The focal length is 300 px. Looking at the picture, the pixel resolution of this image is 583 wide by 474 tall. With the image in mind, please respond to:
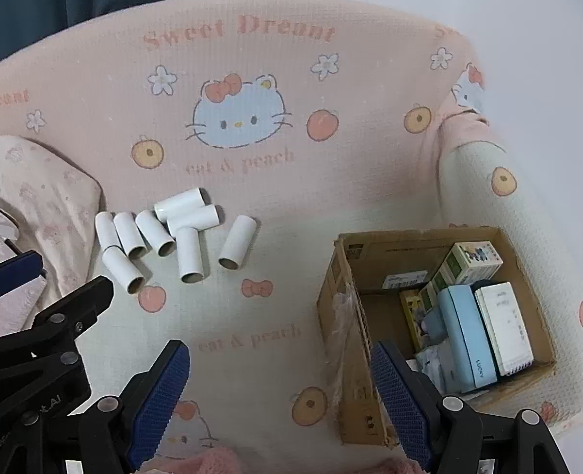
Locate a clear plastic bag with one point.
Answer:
[342, 319]

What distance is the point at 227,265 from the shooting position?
55.9cm

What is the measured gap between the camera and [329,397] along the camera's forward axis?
1.371ft

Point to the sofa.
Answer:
(276,178)

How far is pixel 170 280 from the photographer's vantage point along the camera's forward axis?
1.733 ft

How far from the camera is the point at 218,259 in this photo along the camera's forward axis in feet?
1.851

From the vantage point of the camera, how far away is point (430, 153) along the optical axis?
0.530 meters

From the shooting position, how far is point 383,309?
485 millimetres

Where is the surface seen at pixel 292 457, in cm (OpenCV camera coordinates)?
(0.6, 33.3, 36.6)

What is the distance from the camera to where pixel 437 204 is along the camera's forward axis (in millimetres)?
565

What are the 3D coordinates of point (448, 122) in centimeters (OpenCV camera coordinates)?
(29.5, -21.9, 47.8)

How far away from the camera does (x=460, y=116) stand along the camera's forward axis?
45.8 centimetres

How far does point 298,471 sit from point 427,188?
22.42 inches

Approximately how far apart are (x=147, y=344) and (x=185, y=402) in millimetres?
122
